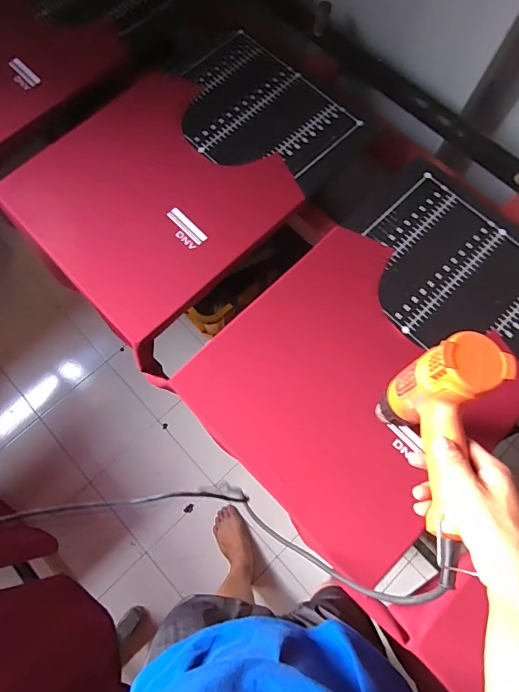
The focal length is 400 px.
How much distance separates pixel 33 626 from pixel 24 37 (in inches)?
43.44

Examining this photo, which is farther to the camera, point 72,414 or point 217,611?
point 72,414

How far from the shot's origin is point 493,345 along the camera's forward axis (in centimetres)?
37.4

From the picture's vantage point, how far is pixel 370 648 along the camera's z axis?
51.1cm

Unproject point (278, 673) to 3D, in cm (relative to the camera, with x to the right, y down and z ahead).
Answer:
(1.8, 31.3, 37.4)

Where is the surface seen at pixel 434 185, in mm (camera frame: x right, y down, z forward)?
(311, -285, 714)

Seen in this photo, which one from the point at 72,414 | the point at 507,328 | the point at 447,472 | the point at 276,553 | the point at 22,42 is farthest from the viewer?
the point at 72,414

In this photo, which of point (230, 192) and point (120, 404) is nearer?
point (230, 192)

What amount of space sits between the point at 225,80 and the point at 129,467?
1.249 meters

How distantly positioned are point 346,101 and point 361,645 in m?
0.980

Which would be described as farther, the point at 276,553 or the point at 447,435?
the point at 276,553

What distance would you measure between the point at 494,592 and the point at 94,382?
4.809ft

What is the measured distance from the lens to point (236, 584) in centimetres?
110.5

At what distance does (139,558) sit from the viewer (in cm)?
132.5

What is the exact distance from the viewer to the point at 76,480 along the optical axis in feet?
4.634

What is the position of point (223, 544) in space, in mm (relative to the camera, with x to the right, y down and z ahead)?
(-119, 660, 1301)

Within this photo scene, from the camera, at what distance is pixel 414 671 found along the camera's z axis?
730 mm

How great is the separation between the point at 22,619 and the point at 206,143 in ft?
2.803

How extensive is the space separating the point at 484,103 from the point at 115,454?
1472 mm

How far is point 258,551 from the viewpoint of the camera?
1316 mm

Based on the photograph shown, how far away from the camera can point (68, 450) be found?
4.766 ft

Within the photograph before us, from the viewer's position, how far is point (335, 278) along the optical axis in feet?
2.170

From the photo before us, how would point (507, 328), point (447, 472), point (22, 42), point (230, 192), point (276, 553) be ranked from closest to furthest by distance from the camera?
point (447, 472)
point (507, 328)
point (230, 192)
point (22, 42)
point (276, 553)
